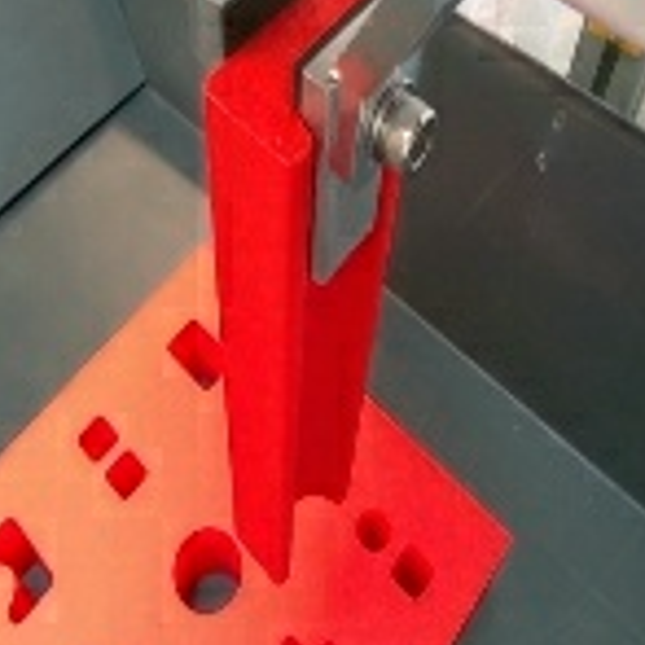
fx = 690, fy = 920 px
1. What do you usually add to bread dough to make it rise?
Yeast
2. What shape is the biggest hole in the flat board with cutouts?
Round
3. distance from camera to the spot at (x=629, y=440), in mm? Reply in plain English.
I'd say 421 millimeters.
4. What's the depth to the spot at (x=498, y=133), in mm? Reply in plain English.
Estimated at 405 millimeters.
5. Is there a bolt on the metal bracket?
Yes, a silver bolt sticks out of its side.
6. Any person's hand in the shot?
No, none visible
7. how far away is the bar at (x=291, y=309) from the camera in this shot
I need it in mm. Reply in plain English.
Roughly 143 millimeters from the viewpoint.
